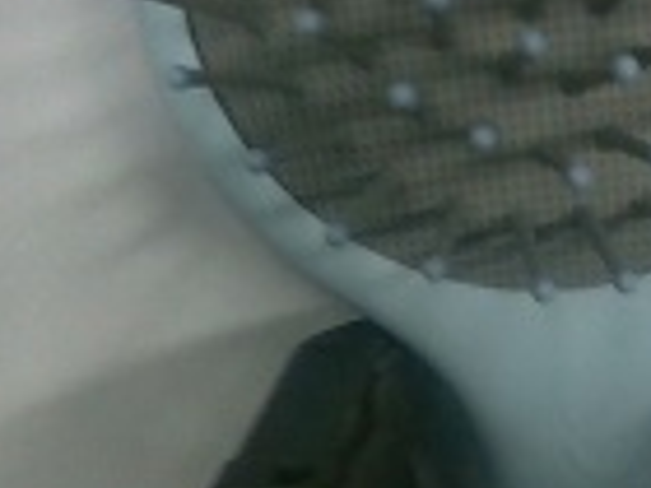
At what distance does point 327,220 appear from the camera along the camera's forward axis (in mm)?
81

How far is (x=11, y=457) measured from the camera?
11.2cm

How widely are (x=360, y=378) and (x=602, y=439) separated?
21 millimetres

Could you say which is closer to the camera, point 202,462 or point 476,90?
point 476,90

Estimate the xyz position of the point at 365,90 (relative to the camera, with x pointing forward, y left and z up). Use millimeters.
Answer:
(80, -3, 12)

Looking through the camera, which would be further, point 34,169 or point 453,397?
point 34,169

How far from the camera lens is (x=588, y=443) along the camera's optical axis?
0.080 meters

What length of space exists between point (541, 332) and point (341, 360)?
1.8 cm

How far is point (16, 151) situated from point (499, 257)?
0.057 metres

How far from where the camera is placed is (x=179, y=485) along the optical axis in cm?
11.0

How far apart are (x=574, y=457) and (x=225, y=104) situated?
0.130 feet

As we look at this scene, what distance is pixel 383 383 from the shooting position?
0.277 ft

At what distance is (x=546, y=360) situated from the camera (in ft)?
0.264

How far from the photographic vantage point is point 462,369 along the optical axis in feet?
0.270

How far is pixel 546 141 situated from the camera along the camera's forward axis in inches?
3.07

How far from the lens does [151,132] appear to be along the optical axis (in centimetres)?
11.1

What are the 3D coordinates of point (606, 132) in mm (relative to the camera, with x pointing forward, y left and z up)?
(77, -22, 9)

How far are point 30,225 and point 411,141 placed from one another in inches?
1.96

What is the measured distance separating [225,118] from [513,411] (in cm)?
3.2

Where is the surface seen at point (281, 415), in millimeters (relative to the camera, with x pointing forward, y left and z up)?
(80, 3, -13)
